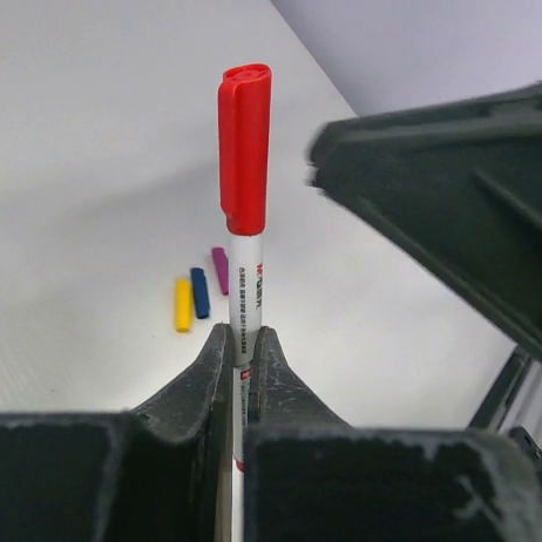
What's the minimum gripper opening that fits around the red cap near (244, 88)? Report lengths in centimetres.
1.2 cm.
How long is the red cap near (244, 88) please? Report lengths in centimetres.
4.1 cm.
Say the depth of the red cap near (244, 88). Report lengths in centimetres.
10.4 cm.
